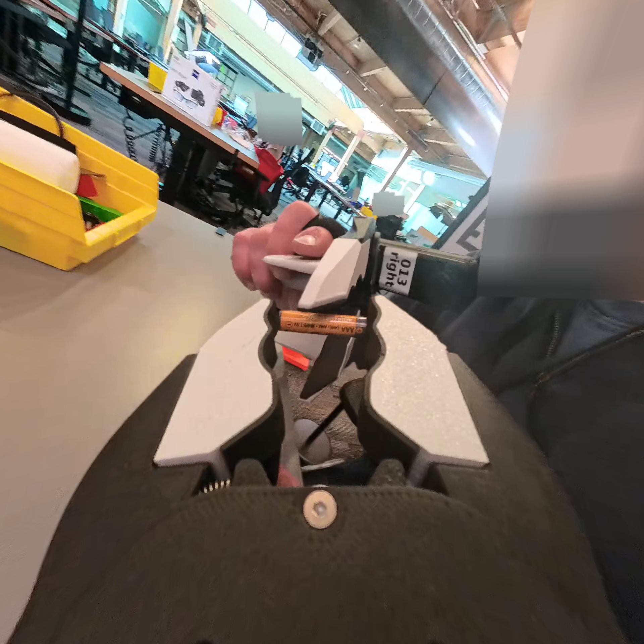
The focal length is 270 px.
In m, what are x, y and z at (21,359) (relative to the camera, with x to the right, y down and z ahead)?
(-0.255, 0.032, 0.229)

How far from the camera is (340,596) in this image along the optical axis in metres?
0.040

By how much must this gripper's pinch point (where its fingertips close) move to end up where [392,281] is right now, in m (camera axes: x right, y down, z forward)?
(0.064, -0.027, 0.106)

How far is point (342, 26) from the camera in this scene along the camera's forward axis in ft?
16.197

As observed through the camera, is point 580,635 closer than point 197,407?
Yes

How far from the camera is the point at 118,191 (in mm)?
442

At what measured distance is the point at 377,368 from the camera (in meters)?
0.084

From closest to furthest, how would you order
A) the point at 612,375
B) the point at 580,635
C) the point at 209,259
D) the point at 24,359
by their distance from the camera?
the point at 580,635 → the point at 612,375 → the point at 24,359 → the point at 209,259

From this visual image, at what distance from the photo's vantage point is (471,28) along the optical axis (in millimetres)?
3191

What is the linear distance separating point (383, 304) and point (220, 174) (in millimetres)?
2620

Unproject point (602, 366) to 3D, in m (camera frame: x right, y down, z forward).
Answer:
(0.213, 0.034, 0.205)

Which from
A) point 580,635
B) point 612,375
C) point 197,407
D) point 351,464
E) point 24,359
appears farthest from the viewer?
point 351,464

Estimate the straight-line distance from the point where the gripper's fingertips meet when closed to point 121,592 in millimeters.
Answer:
118

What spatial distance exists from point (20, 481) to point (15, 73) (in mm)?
4529

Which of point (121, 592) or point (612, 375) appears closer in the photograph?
point (121, 592)

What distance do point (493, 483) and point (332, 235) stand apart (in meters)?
0.159

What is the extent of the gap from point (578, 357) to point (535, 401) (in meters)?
0.049

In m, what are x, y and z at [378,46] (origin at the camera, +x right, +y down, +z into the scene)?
(0.697, -3.417, 3.351)

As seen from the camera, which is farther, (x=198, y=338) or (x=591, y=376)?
(x=198, y=338)

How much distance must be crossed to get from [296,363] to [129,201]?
1230 millimetres

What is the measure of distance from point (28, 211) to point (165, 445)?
369 millimetres

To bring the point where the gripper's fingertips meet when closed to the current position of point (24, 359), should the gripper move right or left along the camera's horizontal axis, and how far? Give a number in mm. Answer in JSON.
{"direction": "left", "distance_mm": 254}

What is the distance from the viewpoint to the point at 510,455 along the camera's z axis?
0.061 metres

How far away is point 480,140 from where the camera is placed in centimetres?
407.9

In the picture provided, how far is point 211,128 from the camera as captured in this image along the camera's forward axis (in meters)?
1.587

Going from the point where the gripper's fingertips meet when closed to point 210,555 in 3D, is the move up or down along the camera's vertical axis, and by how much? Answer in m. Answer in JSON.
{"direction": "down", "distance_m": 0.048}

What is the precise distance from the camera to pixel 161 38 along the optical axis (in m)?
4.782
